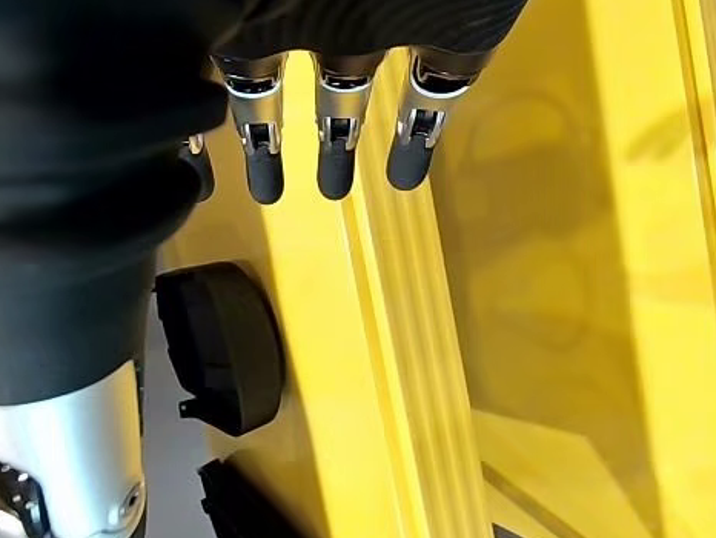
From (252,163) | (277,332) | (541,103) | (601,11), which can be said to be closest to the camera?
(252,163)

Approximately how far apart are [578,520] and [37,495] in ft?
2.385

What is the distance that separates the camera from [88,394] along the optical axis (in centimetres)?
6.5

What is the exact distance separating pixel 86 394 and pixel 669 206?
1.772ft

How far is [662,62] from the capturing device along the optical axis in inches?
18.36

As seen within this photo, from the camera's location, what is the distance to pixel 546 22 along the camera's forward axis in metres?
0.557

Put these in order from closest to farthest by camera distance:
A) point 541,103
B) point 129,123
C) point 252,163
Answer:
point 129,123
point 252,163
point 541,103

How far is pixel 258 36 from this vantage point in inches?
3.15

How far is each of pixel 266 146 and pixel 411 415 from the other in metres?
0.174

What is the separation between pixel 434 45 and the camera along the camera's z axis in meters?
0.090

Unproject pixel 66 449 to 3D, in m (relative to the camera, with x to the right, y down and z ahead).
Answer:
(-0.043, 0.026, 0.067)

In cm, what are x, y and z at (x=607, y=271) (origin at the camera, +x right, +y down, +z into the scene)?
(26.7, 0.2, 55.2)

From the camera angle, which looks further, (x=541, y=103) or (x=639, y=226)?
(x=541, y=103)

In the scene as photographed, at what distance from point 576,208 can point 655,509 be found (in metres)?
0.337

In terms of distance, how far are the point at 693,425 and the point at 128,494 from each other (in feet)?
1.877

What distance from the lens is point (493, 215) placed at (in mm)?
673

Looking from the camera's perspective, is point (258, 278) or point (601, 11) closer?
point (258, 278)

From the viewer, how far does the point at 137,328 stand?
0.067m

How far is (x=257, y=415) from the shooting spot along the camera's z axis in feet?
1.202

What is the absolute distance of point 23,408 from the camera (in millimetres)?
62

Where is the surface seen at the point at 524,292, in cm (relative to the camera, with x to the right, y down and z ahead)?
(21.5, 3.1, 65.4)

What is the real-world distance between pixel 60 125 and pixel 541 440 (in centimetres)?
73.2

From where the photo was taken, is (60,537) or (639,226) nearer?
(60,537)
